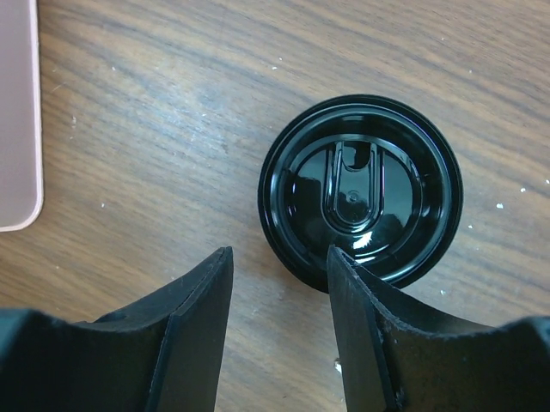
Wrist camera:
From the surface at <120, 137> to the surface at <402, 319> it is 17.7 cm.
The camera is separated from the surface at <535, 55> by 17.0 cm.
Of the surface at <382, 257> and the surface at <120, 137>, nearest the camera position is the surface at <382, 257>.
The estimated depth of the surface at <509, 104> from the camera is 17.3 cm.
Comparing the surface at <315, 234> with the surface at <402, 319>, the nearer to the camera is the surface at <402, 319>.
